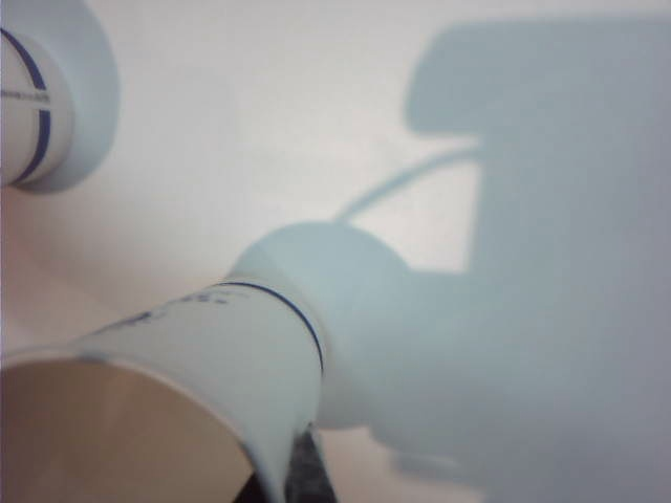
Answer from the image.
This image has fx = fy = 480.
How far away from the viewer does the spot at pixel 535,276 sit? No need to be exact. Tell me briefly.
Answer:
I'd say 0.14 metres.
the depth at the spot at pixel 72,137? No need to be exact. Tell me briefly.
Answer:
0.18 metres, roughly.
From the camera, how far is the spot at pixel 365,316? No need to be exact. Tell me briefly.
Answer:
0.16 metres from the camera.
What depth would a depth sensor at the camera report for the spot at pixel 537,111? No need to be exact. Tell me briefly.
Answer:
0.13 metres, roughly.
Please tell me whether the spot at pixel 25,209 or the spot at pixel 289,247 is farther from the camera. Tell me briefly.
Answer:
The spot at pixel 25,209 is further away.
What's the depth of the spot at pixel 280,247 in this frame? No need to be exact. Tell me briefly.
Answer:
The spot at pixel 280,247 sits about 0.16 metres away.
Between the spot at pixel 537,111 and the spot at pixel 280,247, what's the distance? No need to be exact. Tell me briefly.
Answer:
That's roughly 0.09 metres.
